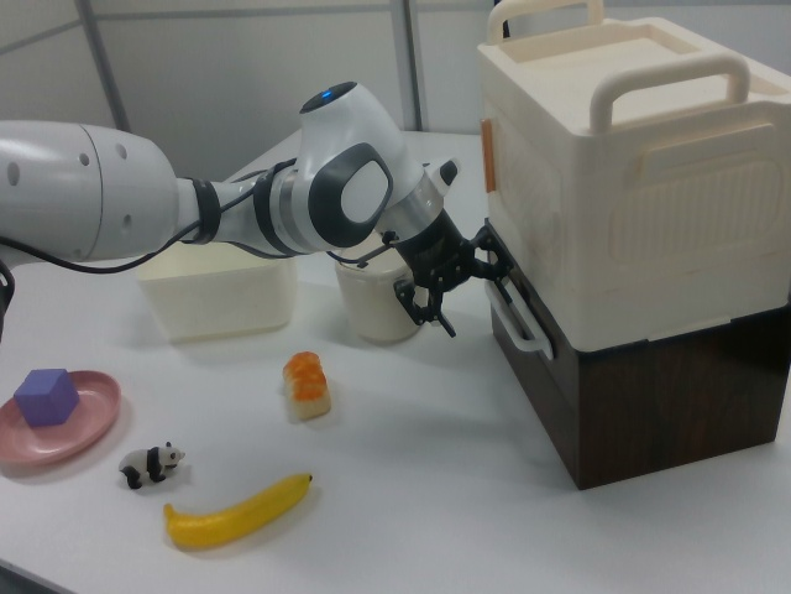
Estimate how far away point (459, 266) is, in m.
0.901
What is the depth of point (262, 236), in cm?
79.7
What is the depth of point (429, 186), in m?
0.839
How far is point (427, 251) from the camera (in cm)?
86.3
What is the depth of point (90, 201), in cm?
55.5
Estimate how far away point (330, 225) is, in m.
0.737
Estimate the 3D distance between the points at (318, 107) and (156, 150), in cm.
20.5
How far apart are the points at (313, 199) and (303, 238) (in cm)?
4.8
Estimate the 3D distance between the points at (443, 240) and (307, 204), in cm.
19.5
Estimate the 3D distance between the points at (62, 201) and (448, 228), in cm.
44.4
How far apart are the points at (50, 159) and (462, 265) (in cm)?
49.3
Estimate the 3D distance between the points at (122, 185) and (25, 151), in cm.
7.0
